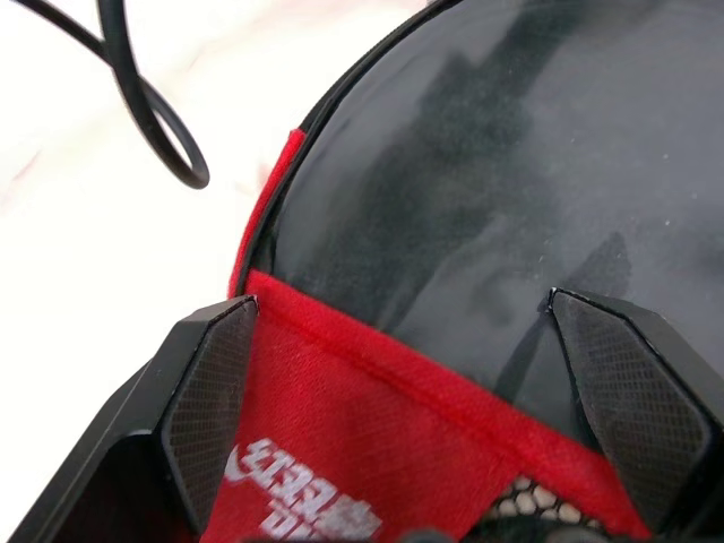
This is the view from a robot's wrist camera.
Q: Could you estimate how far the white logo located at [300, 509] is from the camera in cm? Leave out the unit.
A: 10
Q: Using depth, how far is point [537, 210] from the white logo located at [300, 509] in cm? Leave out the unit.
A: 9
Q: Give me the range from the camera to point [591, 411]. I need it in cm. Leave out the unit.
A: 8
Q: Can you measure point [335, 471] to point [454, 109] in cm? Leave out the unit.
A: 10
Q: Tell me the distance from the viewpoint to point [537, 210]. I need it in cm. Leave out the unit.
A: 11
